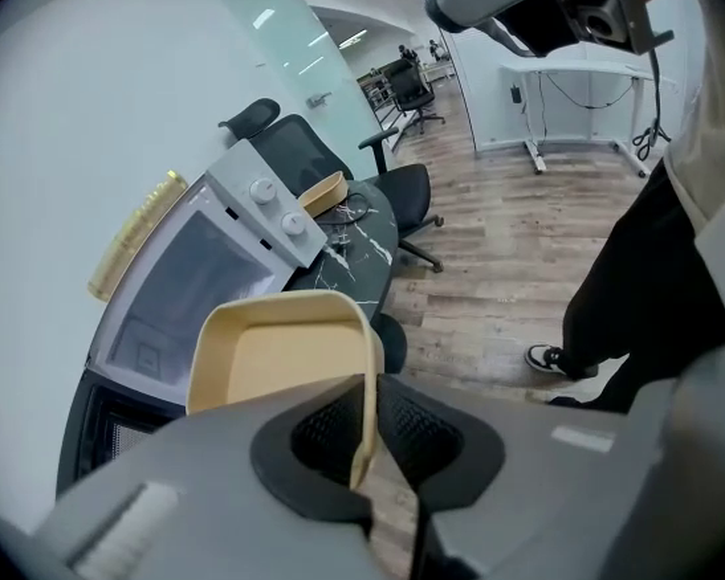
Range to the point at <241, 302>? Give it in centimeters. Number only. 15.8
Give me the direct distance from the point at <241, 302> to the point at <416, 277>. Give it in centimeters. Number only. 108.9
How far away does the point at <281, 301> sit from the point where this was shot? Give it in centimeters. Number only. 14.7
